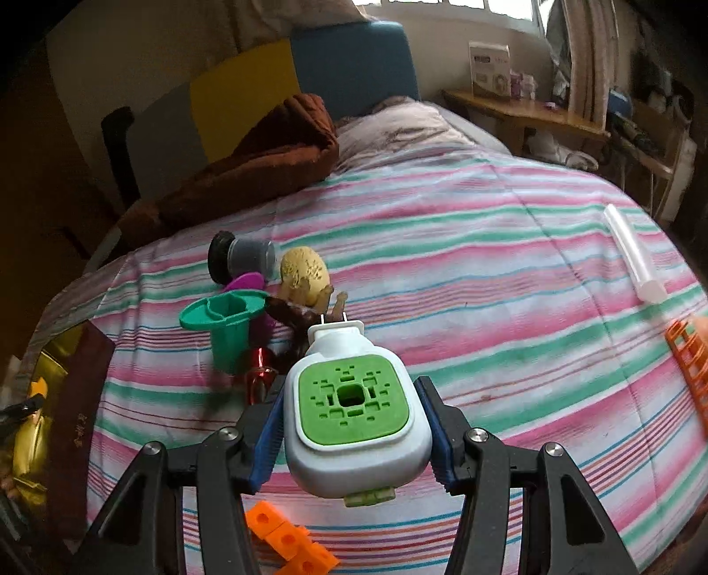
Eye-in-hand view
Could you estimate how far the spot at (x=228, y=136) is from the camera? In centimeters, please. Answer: Somewhere near 71.9 cm.
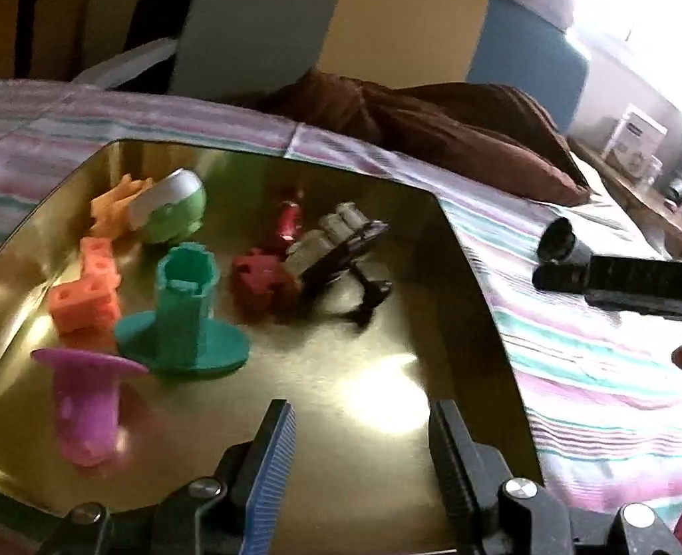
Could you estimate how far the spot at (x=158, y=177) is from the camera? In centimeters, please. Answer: Somewhere near 31.1 cm.
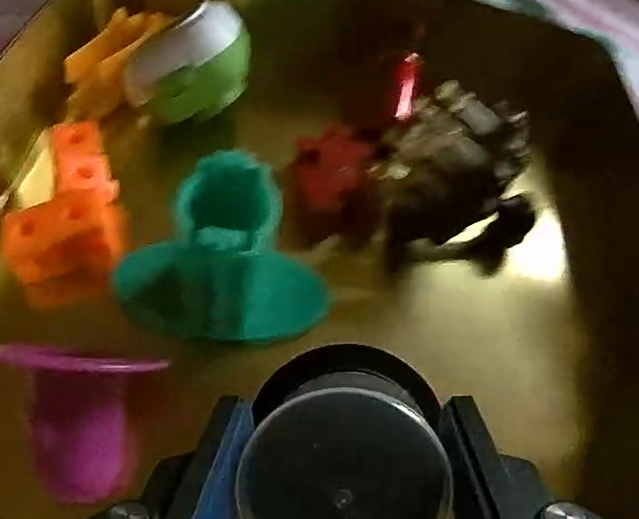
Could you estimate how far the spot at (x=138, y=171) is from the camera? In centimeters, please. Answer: Somewhere near 22.8 cm.
